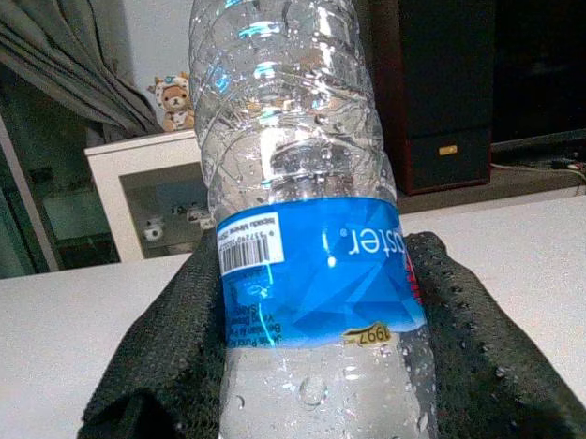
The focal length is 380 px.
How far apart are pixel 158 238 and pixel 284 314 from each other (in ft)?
3.335

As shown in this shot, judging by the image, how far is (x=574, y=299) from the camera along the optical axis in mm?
360

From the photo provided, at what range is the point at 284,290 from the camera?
0.068 m

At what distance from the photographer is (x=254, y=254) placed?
0.231 feet

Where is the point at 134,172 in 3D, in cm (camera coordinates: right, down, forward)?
(-39.2, -11.6, 93.7)

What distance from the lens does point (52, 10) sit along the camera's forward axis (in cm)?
103.9

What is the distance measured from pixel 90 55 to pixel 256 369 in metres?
1.266

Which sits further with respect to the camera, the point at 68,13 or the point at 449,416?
the point at 68,13

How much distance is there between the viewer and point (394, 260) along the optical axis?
75 mm

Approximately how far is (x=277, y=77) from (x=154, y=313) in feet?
0.184

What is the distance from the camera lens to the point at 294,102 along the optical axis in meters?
0.084

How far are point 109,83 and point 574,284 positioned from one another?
1203mm

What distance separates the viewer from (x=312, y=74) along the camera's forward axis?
0.087 meters

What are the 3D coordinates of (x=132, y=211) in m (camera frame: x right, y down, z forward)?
(-0.411, -0.021, 0.970)

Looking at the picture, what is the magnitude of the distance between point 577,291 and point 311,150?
410mm

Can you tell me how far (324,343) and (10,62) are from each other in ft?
4.567

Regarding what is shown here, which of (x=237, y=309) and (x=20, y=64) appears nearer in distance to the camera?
(x=237, y=309)

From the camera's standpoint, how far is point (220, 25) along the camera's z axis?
0.091 m

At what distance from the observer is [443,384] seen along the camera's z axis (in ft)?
0.237

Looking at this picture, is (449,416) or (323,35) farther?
(323,35)

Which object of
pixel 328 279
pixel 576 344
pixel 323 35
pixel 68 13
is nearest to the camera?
pixel 328 279

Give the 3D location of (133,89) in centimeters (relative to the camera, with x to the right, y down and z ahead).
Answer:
(-48.5, -39.7, 114.9)

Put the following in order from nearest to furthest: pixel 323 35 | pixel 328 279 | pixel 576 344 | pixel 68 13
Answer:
pixel 328 279 < pixel 323 35 < pixel 576 344 < pixel 68 13
